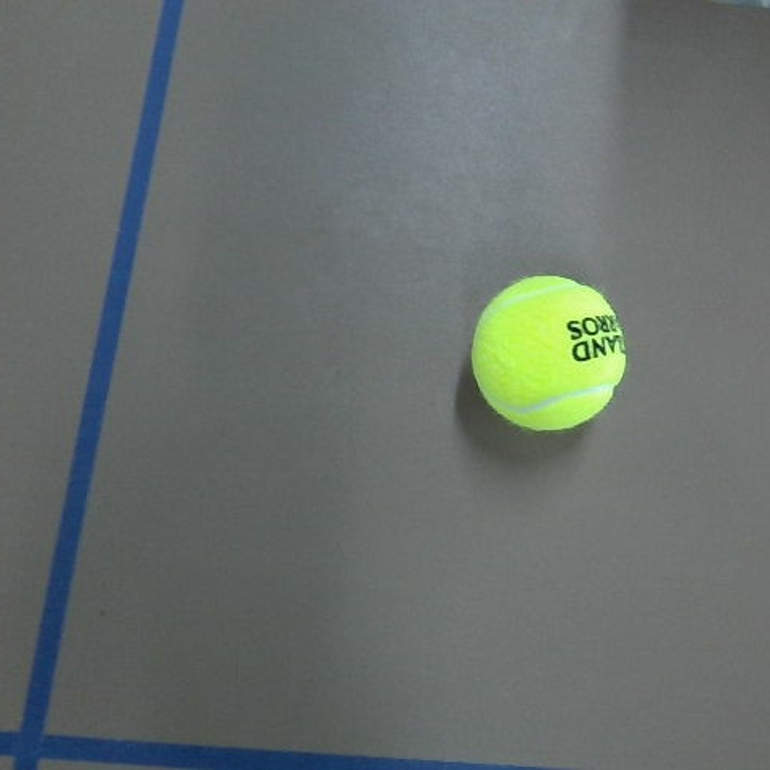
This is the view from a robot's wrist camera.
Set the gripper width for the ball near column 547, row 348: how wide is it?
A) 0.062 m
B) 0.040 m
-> A
